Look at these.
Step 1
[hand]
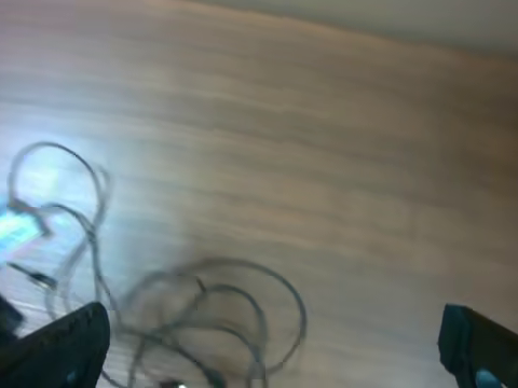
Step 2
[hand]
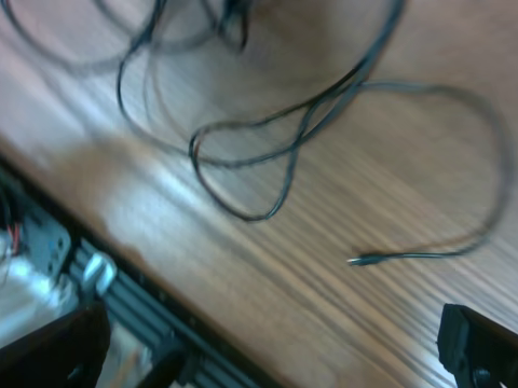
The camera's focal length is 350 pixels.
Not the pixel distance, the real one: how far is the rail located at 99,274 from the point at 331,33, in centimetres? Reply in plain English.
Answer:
Straight-line distance, the rail located at 99,274 to the point at 331,33: 30.4 centimeters.
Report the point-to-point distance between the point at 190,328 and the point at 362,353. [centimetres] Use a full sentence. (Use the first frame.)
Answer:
The actual distance between the point at 190,328 and the point at 362,353 is close to 22.8 centimeters.
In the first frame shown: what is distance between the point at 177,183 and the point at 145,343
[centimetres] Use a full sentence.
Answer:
A straight line from the point at 177,183 to the point at 145,343 would be 21.7 centimeters long.
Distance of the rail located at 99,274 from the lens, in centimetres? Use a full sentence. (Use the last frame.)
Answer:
Looking through the camera, the rail located at 99,274 is about 35.3 centimeters away.
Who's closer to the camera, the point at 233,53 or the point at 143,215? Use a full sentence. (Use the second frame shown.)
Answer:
The point at 233,53 and the point at 143,215 differ in depth, and the closer of them is the point at 233,53.
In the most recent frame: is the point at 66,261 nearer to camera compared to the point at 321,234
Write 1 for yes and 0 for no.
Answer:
0
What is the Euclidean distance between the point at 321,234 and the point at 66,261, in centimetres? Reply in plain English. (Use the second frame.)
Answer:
Straight-line distance, the point at 321,234 to the point at 66,261: 25.3 centimeters.
